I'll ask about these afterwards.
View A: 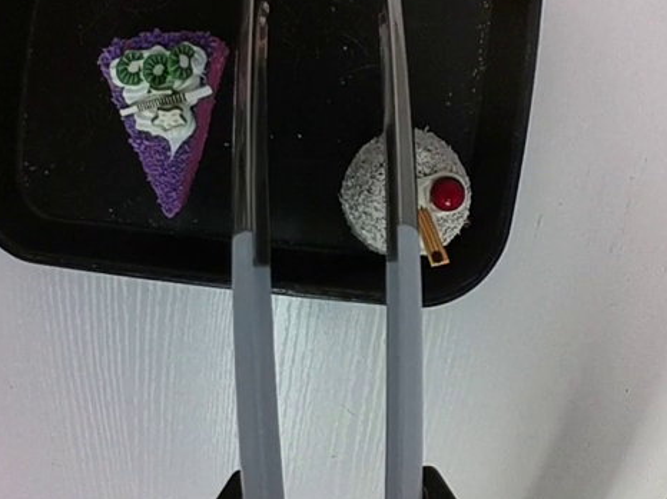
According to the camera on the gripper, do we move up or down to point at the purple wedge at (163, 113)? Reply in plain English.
Up from the camera's view.
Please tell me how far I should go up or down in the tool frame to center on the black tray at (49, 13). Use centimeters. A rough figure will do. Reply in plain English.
Move 10 cm up.
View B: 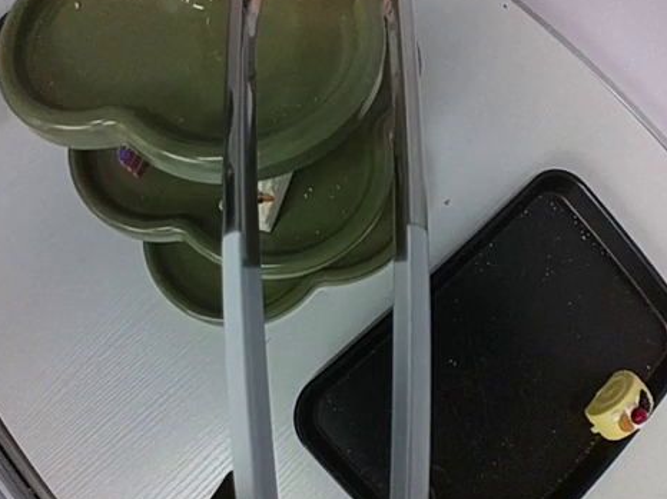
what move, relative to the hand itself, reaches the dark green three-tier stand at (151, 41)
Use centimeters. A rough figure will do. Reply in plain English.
Travel 8 cm to the left, 8 cm up and 15 cm forward.
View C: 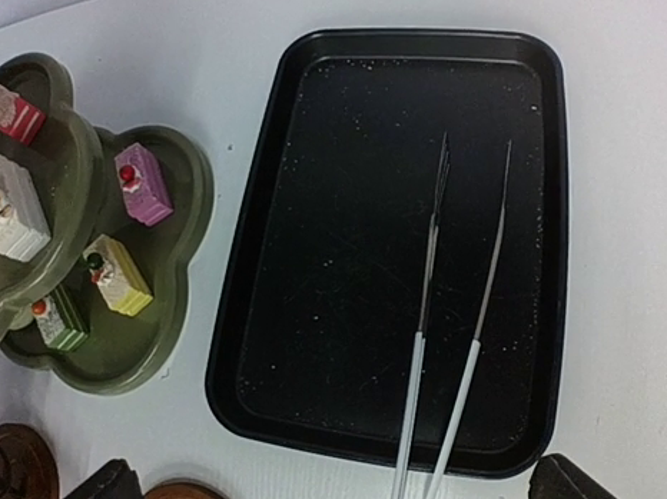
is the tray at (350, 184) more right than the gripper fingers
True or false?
True
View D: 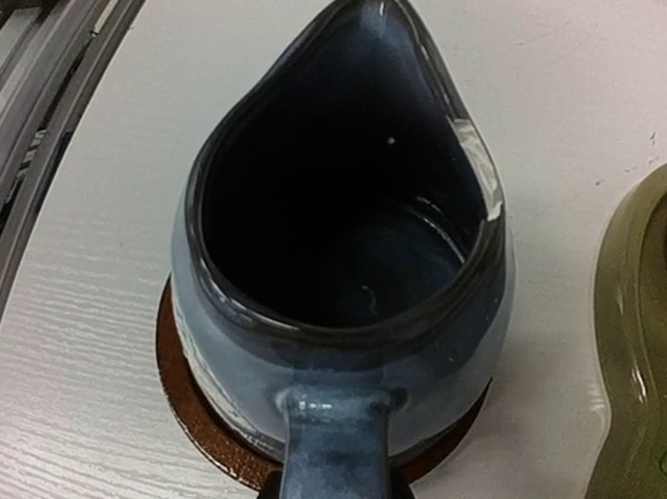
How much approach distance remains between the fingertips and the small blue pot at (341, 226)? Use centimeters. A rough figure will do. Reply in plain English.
6 cm.
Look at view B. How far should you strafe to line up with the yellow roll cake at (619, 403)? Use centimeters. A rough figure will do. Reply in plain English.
Something like 24 cm to the right.
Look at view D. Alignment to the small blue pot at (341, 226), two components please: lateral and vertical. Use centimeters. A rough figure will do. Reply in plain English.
Just 0 cm to the right and 3 cm up.
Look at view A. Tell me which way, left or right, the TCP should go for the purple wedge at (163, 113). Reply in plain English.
Left, that's it.
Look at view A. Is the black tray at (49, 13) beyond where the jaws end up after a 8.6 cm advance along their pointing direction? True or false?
True
